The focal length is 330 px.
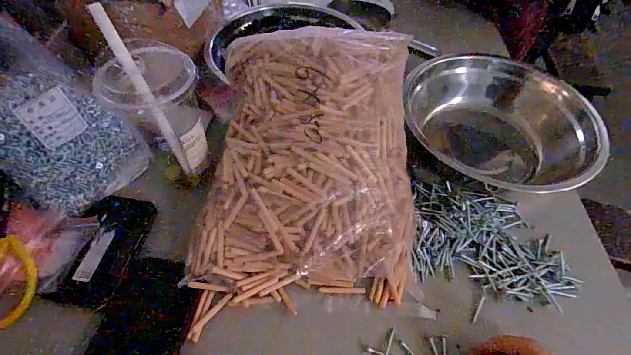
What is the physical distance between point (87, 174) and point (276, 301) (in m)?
0.256

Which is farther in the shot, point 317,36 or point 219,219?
point 317,36

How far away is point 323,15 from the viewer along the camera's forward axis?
1.807 feet

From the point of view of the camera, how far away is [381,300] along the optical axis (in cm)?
34.3

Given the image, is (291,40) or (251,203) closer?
(251,203)

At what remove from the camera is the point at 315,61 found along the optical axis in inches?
14.70

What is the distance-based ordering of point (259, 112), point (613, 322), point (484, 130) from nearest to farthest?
point (259, 112) → point (484, 130) → point (613, 322)

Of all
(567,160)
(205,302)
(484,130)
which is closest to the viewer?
(205,302)

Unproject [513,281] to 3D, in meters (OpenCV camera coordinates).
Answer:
(0.217, 0.114, 0.360)

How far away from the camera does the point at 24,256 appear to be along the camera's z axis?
34.0 cm

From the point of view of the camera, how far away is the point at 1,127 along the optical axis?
308 mm

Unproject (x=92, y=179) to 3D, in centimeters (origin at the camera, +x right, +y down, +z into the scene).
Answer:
(-25.6, 0.2, 37.6)

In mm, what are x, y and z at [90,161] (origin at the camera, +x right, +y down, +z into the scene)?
(-252, -18, 368)

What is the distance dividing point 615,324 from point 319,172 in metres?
0.684

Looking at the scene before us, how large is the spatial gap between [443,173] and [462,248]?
0.114 metres

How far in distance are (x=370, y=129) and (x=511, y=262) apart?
220 millimetres

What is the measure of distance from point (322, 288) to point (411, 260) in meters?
0.104

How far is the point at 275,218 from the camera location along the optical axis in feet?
1.102

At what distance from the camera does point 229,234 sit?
0.344 m

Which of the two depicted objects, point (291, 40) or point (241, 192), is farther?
point (291, 40)

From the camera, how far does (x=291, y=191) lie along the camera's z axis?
0.341 metres

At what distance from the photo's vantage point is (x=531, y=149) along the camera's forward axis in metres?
0.459

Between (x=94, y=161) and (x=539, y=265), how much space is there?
518mm
